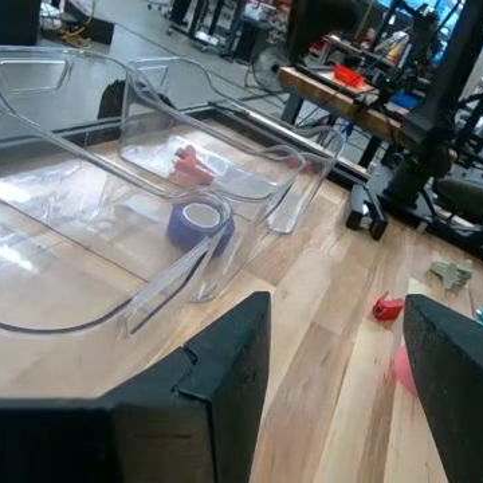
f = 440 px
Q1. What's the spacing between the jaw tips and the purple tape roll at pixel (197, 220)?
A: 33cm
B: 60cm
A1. A

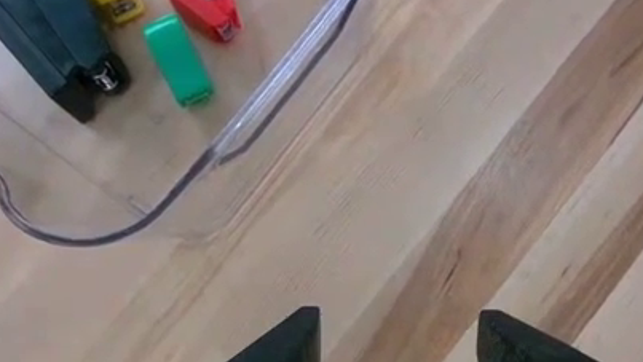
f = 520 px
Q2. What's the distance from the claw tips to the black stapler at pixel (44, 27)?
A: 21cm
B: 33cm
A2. A

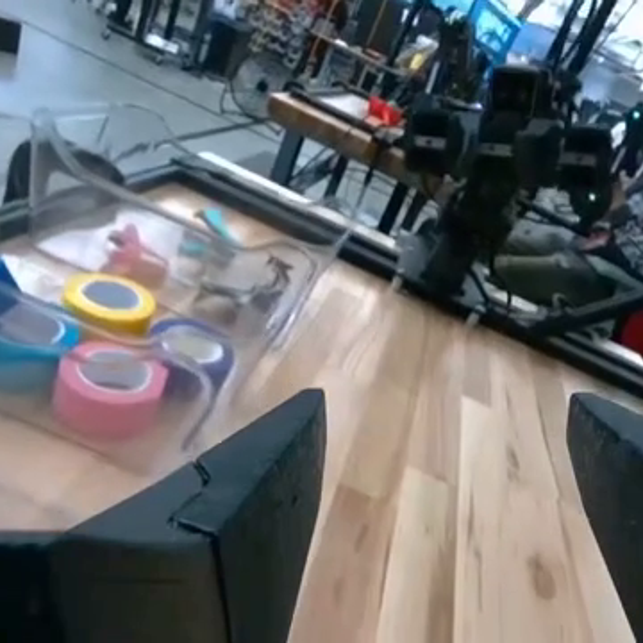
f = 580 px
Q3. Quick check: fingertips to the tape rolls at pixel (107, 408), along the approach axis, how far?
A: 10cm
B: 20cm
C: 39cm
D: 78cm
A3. B

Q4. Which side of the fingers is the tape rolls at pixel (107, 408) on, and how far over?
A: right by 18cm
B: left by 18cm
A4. B

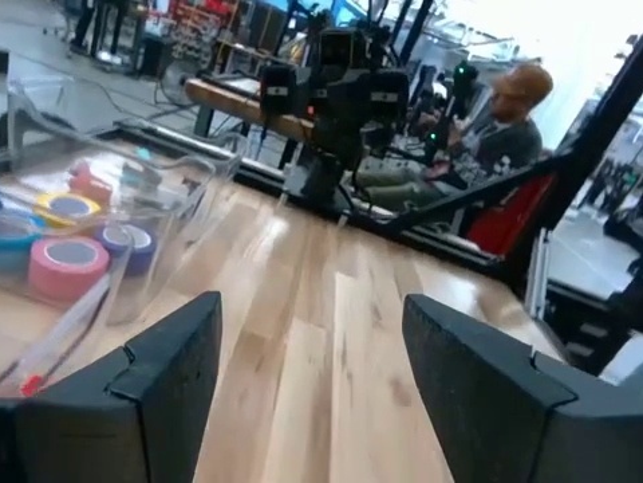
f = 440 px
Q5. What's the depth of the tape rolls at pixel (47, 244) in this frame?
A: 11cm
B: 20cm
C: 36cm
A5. C

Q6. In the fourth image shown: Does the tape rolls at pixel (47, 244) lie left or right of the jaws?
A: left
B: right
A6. A

